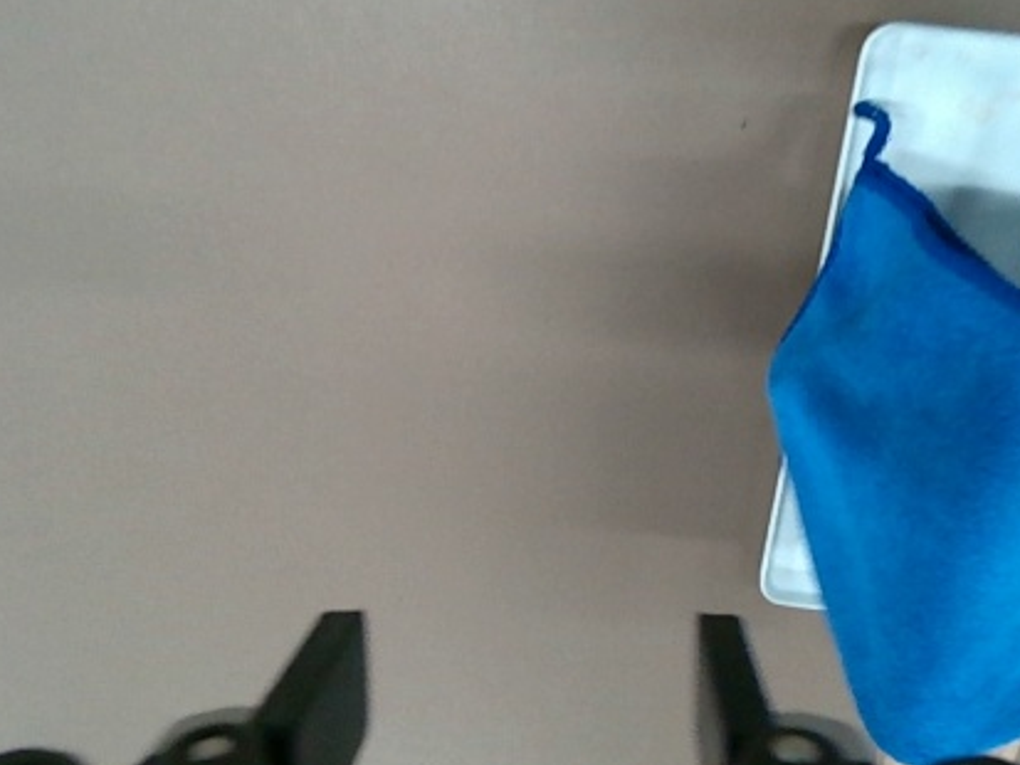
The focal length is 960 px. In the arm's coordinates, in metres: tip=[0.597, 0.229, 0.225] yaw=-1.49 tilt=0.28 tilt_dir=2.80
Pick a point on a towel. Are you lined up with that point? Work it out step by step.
Towel: pixel (979, 425)
Where the gripper would land: (627, 300)
Offset right in the image ≈ 0.101 m
Offset up in the image ≈ 0.007 m (as if seen from straight overhead; perspective puts the point's pixel below the landing spot)
Image right, in the arm's axes = (cos(yaw), sin(yaw)) = (cos(-1.49), sin(-1.49)) = (0.081, -0.997)
Image up, in the arm's axes = (-sin(yaw), cos(yaw)) = (0.997, 0.081)
Move = offset right * image right + offset up * image up = 0.101 * (0.081, -0.997) + 0.007 * (0.997, 0.081) = (0.015, -0.100) m
Goal = tip + move = (0.597, 0.229) + (0.015, -0.100) = (0.612, 0.129) m
Distance to move = sqrt(0.015^2 + (-0.100)^2) = 0.101 m
Lined up (within 0.02 m)? 0.101 >= 0.02, so no
